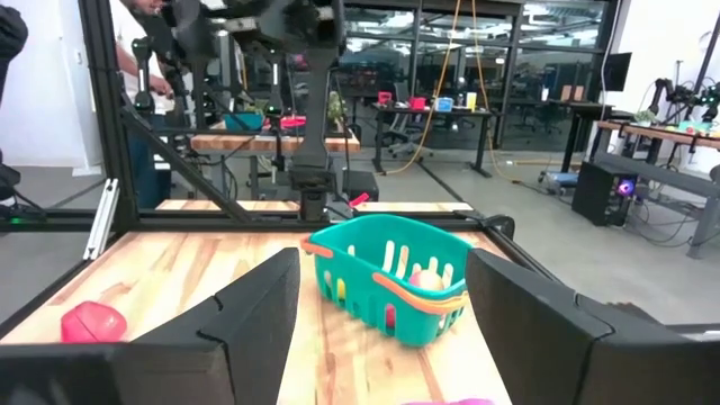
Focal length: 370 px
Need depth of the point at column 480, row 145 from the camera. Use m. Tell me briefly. Depth: 4.82 m.
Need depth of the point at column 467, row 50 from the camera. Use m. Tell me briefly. Depth: 4.64 m.
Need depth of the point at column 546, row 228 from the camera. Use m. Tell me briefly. Depth: 3.14 m.
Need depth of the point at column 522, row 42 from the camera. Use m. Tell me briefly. Depth: 4.65 m.
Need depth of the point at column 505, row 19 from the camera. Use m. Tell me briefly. Depth: 4.57 m.
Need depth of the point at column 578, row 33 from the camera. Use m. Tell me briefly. Depth: 4.64 m.
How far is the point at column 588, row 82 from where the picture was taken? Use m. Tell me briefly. I'd estimate 4.39 m.
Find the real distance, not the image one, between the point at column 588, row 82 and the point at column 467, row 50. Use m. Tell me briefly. Roughly 1.51 m in a straight line.
